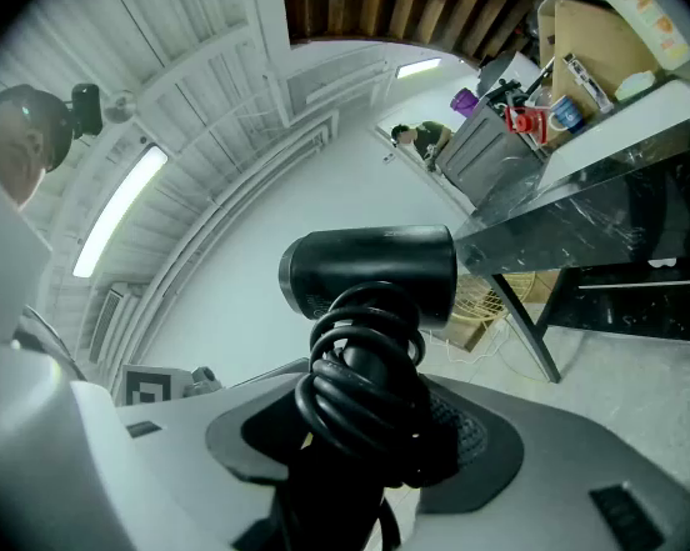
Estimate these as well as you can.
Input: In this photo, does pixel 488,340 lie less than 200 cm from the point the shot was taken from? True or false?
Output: true
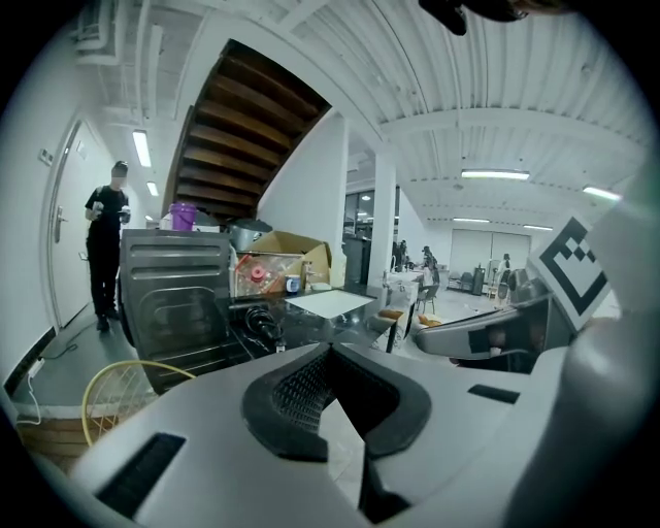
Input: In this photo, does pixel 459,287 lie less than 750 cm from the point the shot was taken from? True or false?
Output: true
